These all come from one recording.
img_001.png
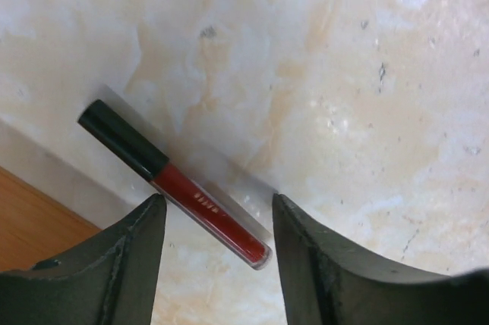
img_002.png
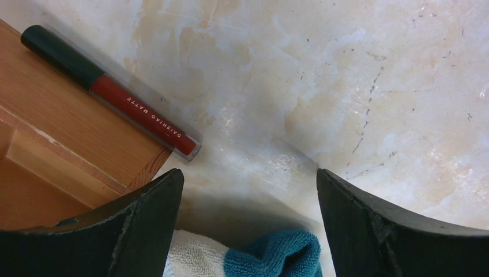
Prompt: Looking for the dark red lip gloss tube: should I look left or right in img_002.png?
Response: left

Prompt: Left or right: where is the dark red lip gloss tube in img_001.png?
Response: left

